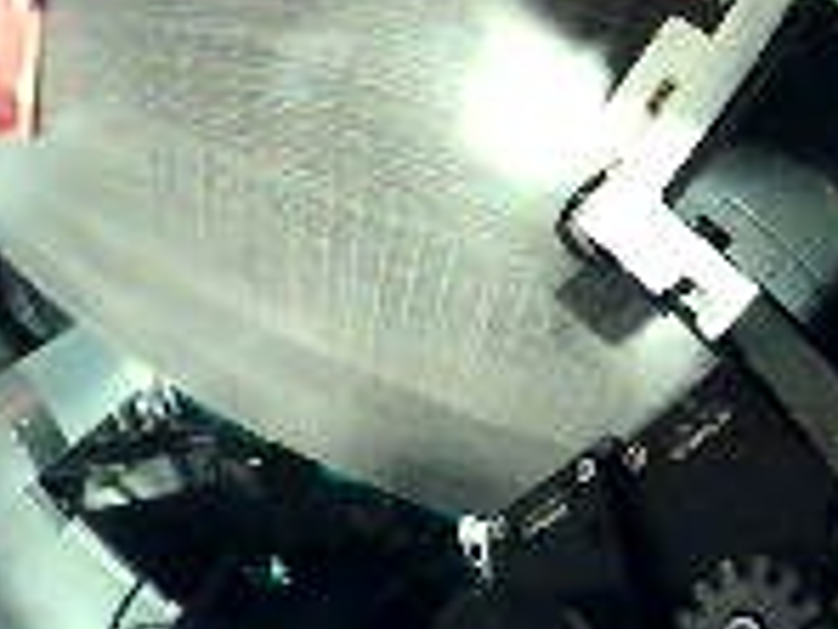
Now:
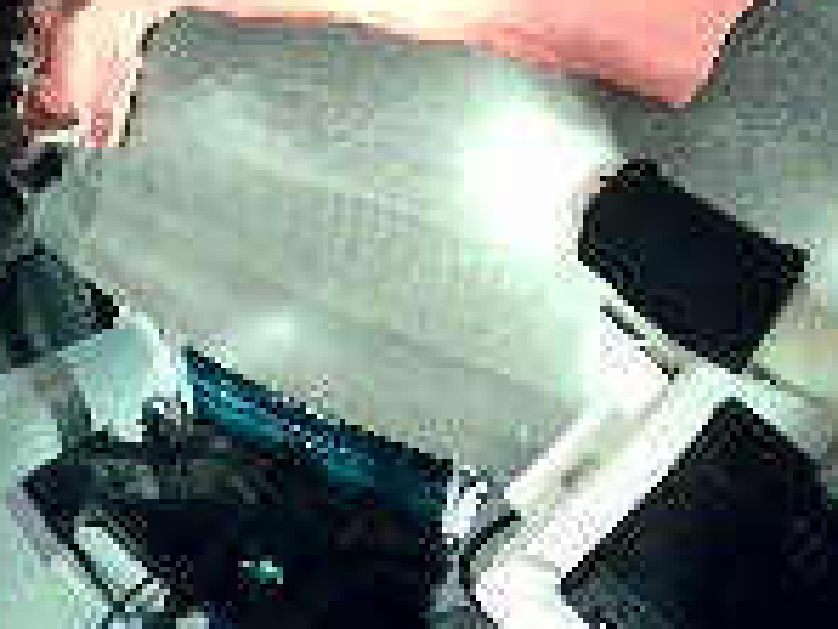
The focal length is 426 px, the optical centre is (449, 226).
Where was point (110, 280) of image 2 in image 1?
[55, 288]
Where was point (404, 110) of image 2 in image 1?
[407, 63]
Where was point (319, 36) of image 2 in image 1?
out of view
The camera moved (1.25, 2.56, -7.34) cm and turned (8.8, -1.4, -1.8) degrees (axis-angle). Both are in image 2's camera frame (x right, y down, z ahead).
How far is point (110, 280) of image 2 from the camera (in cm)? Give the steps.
Match in image 1: (55, 288)
Lens distortion: too large to triangulate
Depth by eye ≈ 30.8 cm
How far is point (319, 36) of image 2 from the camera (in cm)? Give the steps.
Match in image 1: out of view, so can't triangulate
Depth by eye ≈ 19.0 cm
